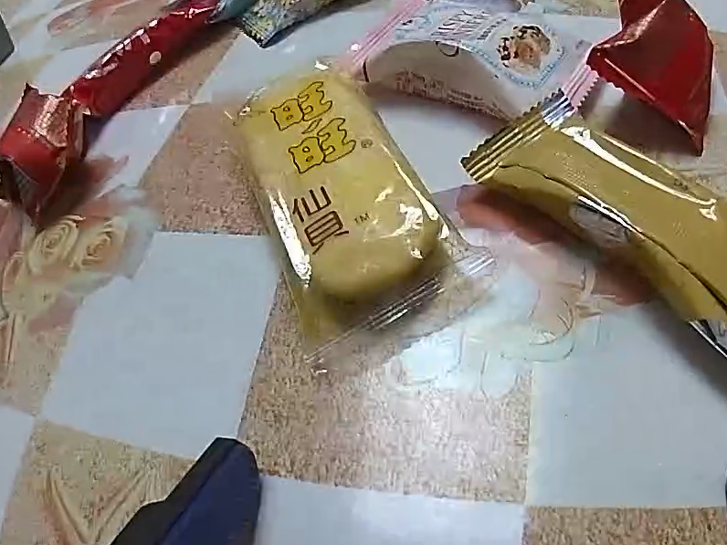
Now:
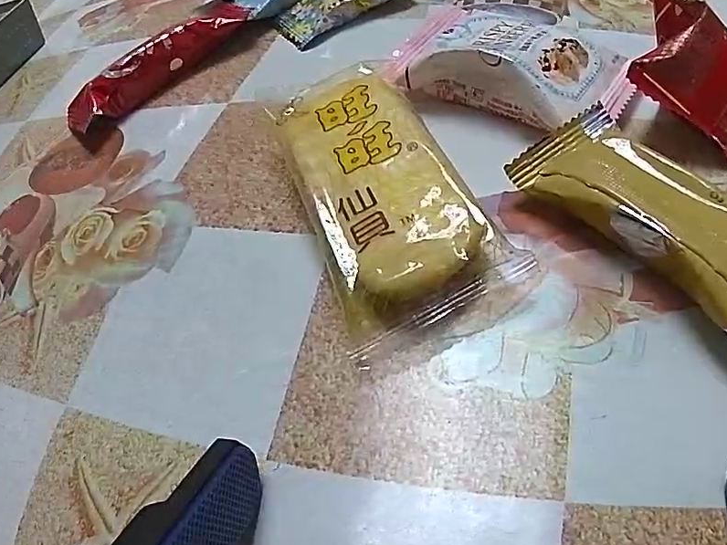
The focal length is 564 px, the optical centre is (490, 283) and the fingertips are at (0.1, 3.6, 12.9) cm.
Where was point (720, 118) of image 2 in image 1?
[687, 102]
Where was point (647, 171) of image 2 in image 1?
[608, 160]
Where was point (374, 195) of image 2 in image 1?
[328, 195]
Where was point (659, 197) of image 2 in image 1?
[620, 187]
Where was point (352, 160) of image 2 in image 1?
[307, 159]
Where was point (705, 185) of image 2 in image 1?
[669, 173]
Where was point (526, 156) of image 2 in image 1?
[484, 148]
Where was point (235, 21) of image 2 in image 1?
[202, 18]
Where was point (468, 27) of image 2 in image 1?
[428, 18]
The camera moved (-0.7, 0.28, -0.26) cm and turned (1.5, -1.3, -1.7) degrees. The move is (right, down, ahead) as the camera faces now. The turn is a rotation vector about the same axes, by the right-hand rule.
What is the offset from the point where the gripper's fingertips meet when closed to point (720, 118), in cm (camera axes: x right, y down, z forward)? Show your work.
Same point in image 1: (687, 102)
Lens distortion: too large to triangulate
Depth ≈ 16.5 cm
Right of the camera ≈ 7.4 cm
Down from the camera ≈ -5.3 cm
From the fingertips = (right, down, depth) - fingertips = (7.4, -5.3, 16.5) - (0.1, 3.6, 12.9) = (7.3, -8.9, 3.6) cm
Is that point where the fingertips would close? no
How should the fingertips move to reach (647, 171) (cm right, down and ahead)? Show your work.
Same point in image 1: (608, 160)
Lens distortion: too large to triangulate
Depth ≈ 14.0 cm
Right of the camera ≈ 4.1 cm
Down from the camera ≈ -2.9 cm
From the fingertips = (right, down, depth) - fingertips = (4.1, -2.9, 14.0) - (0.1, 3.6, 12.9) = (4.0, -6.5, 1.1) cm
Is that point where the fingertips would close? no
